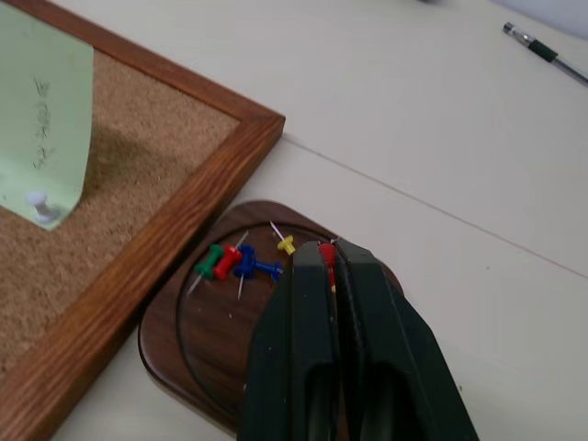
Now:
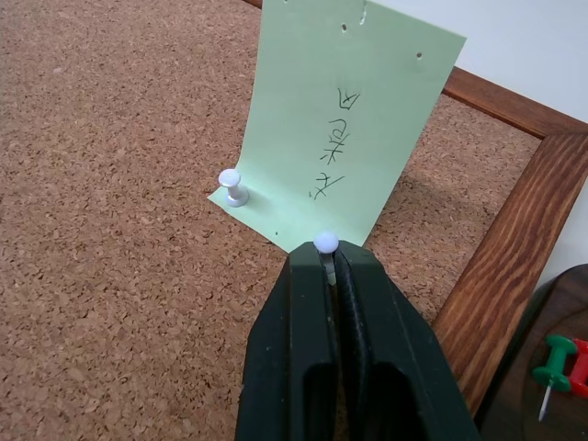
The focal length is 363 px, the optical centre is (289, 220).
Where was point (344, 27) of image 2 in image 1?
[17, 34]
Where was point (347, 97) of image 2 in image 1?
[41, 86]
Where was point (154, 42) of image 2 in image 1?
out of view
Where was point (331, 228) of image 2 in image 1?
[55, 192]
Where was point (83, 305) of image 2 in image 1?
out of view
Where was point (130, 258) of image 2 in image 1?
out of view
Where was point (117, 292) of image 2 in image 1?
out of view
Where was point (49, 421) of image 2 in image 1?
out of view
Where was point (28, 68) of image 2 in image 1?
out of view
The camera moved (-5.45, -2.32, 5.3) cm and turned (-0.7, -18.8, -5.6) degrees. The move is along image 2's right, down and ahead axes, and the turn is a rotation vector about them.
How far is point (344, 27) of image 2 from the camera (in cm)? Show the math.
Same point in image 1: (17, 34)
Lens distortion: small
With the camera's turn undone = (17, 34) rotated by (0.7, 18.8, 5.6) degrees = (185, 41)
Disparity in x = 185 - 344 = -159 px
Pixels from centre = 185 - 289 = -104 px
Depth = (focal length * move right - pixels from centre * move ahead) / disparity = (363 * (-5.45) - (-104) * 5.3) / (-159) = (-1978.35 - (-551.2)) / (-159) = -1427.15 / (-159) = 9.0 cm
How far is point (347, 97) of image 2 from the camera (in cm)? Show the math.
Same point in image 1: (41, 86)
Lens distortion: small
With the camera's turn undone = (41, 86) rotated by (0.7, 18.8, 5.6) degrees = (199, 85)
Disparity in x = 199 - 347 = -148 px
Pixels from centre = 199 - 289 = -90 px
Depth = (focal length * move right - pixels from centre * move ahead) / disparity = (363 * (-5.45) - (-90) * 5.3) / (-148) = (-1978.35 - (-477)) / (-148) = -1501.35 / (-148) = 10.1 cm
